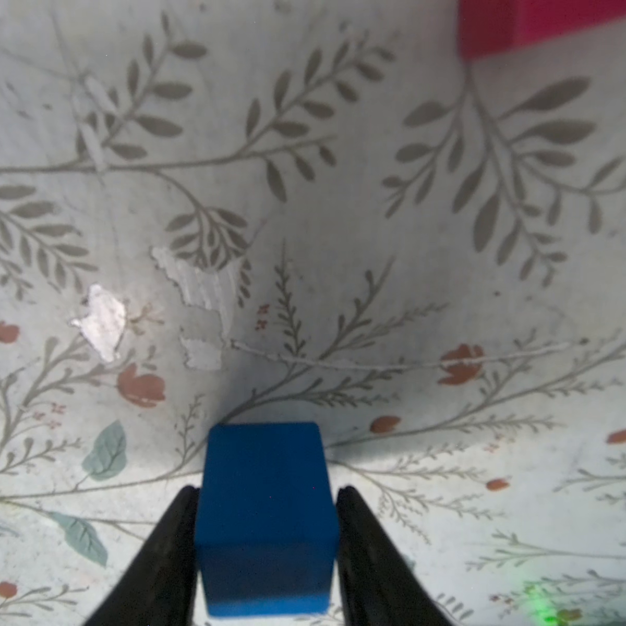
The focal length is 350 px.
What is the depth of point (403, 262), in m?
0.076
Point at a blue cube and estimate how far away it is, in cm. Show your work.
Position in the image: (268, 529)
Edges: (196, 522), (336, 517)
Apparent span = √((336 − 196)² + (522 − 517)²) = 140 px
True span ≈ 3.0 cm
Distance from the camera = focal length × true span ÷ apparent span = 350 × 3.0 ÷ 140 = 7.5 cm
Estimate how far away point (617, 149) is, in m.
0.067
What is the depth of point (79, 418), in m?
0.094
